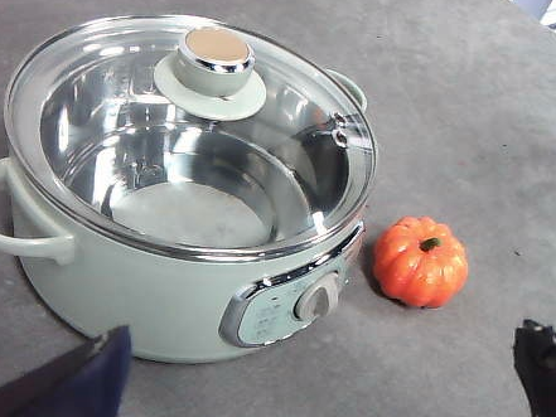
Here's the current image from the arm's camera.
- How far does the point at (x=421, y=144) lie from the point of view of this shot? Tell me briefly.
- Roughly 664 mm from the viewpoint.
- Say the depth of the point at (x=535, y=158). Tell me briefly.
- About 694 mm from the camera.
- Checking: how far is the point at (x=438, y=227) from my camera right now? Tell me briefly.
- Around 500 mm.
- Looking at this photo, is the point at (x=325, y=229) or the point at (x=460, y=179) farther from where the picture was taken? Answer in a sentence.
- The point at (x=460, y=179) is further away.
